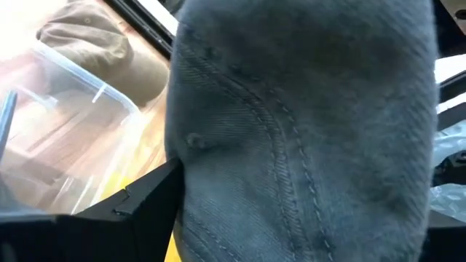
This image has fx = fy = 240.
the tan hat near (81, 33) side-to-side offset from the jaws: left: 0.256 metres
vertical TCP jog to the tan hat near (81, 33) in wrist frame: up: 0.079 metres
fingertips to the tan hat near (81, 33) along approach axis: 0.308 metres
